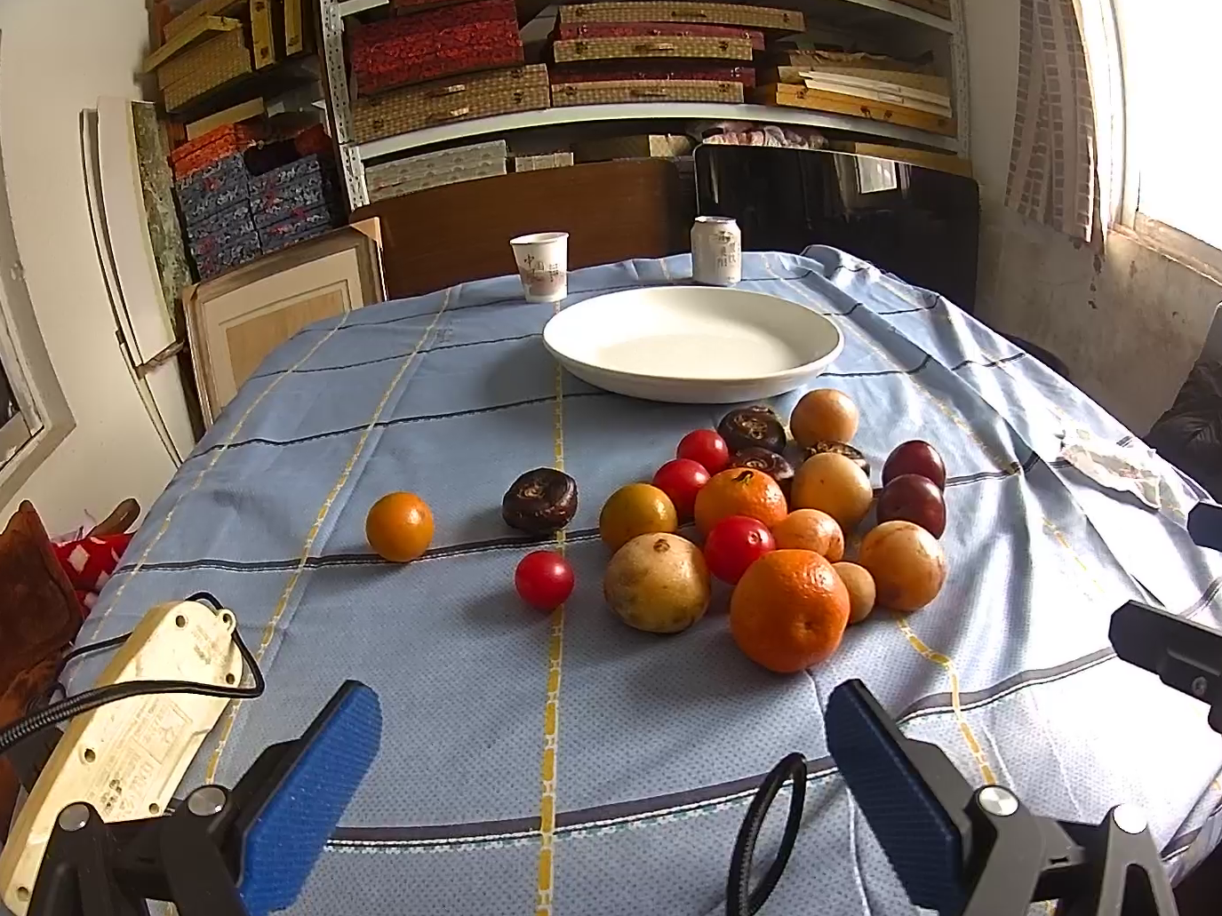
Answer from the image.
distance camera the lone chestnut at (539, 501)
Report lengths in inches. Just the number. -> 11.3
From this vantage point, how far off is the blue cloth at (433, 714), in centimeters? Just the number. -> 20.4
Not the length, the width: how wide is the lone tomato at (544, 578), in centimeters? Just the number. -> 2.7
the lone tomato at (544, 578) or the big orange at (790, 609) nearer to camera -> big orange
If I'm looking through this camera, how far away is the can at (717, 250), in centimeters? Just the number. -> 61.9
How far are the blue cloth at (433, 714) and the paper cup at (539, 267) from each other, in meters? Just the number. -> 0.573
